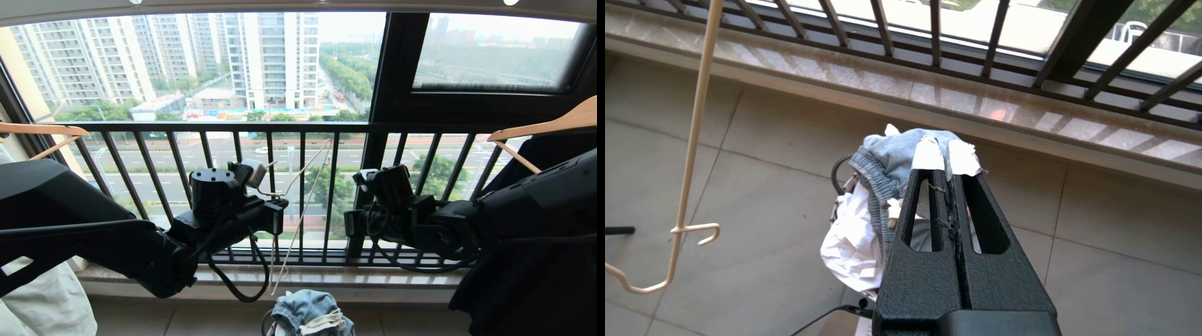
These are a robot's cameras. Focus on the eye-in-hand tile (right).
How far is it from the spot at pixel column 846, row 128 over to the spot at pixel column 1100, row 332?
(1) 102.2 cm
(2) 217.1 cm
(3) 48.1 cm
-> (1)
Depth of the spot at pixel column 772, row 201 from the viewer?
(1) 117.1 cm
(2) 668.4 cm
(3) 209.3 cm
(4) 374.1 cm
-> (1)
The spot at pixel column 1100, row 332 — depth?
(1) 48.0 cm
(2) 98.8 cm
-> (2)
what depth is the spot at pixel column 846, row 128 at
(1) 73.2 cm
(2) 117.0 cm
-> (2)
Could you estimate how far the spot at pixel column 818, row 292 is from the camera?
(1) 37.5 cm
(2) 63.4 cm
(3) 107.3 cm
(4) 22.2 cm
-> (3)
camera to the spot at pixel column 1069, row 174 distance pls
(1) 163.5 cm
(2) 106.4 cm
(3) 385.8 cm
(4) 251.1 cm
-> (2)
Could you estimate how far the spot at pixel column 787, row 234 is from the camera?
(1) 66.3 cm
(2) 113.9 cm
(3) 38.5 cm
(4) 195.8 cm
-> (2)
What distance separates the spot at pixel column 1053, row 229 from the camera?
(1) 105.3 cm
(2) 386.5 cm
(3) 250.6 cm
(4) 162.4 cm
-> (1)
